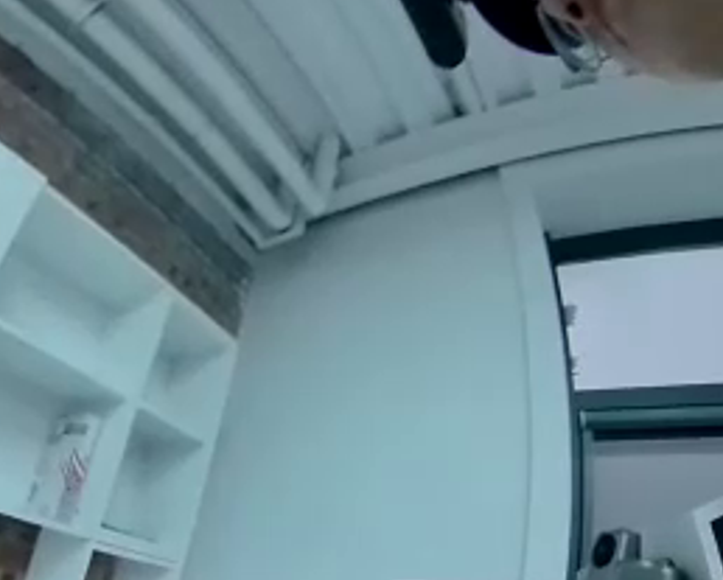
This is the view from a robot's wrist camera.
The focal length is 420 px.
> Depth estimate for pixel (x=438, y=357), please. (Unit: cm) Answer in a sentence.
Pixel (x=438, y=357) has a depth from the camera of 132.5 cm.
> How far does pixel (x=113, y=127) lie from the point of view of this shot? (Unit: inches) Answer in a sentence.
Pixel (x=113, y=127) lies at roughly 52.9 in from the camera.
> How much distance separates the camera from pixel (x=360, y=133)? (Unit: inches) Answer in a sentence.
Pixel (x=360, y=133) lies at roughly 72.4 in from the camera.
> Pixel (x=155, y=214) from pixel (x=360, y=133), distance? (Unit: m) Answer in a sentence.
The distance from pixel (x=155, y=214) to pixel (x=360, y=133) is 0.885 m.
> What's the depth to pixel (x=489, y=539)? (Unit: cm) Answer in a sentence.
The z-distance from the camera to pixel (x=489, y=539) is 95.8 cm.
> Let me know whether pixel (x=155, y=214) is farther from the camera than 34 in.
Yes.
